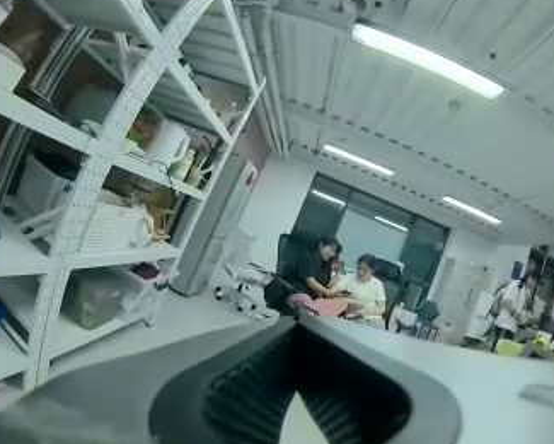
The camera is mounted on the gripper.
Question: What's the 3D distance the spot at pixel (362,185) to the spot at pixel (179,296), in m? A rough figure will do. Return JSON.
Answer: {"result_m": 3.6}

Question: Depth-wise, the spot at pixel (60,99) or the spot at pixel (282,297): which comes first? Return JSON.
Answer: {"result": "spot at pixel (60,99)"}

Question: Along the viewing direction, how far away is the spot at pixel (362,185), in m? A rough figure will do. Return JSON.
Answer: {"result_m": 4.6}

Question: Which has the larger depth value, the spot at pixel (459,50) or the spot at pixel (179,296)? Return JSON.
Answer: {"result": "spot at pixel (179,296)"}

